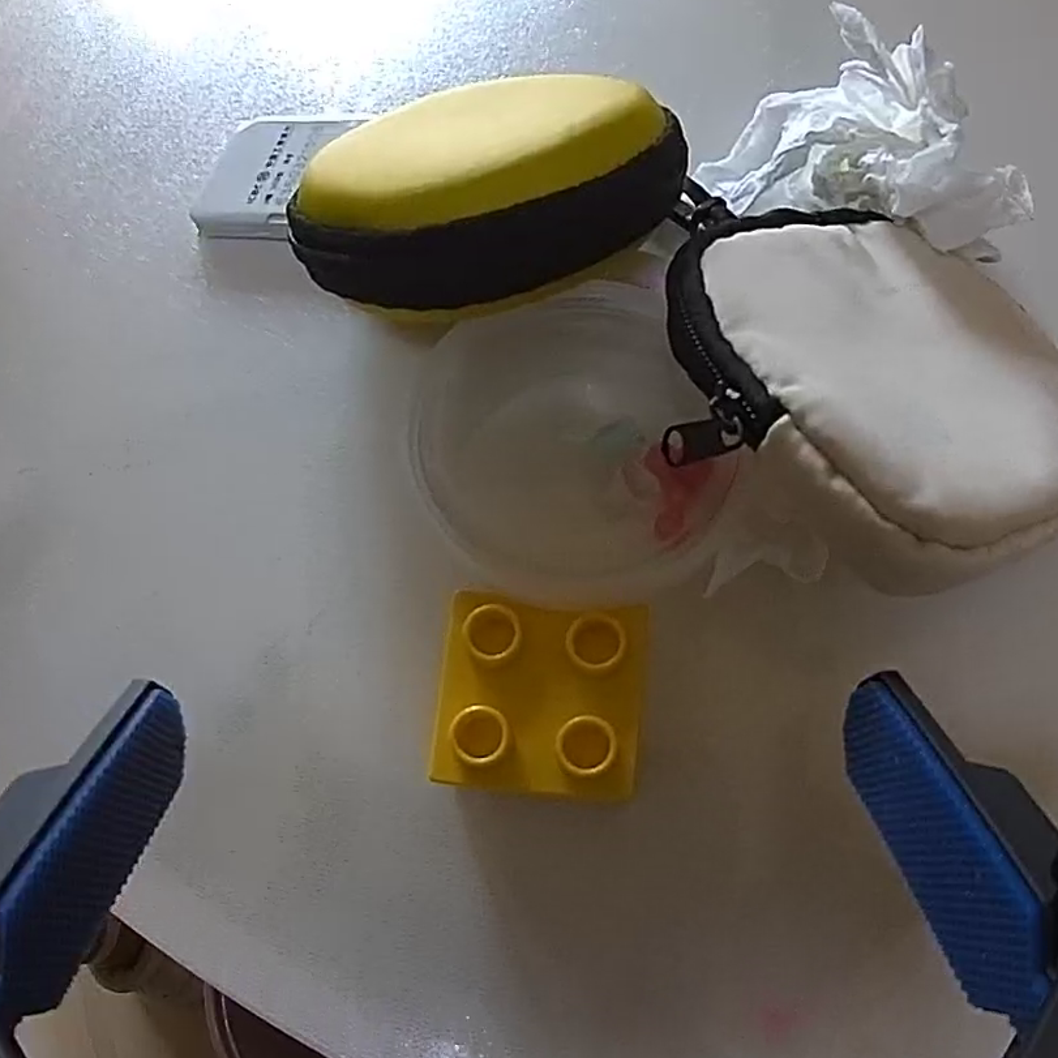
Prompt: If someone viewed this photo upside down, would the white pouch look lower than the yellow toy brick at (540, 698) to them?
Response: yes

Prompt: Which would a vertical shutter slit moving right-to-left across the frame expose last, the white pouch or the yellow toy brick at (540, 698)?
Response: the yellow toy brick

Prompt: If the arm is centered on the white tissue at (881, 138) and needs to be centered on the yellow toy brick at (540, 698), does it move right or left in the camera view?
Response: left

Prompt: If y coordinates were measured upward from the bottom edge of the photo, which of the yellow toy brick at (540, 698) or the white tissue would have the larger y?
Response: the white tissue

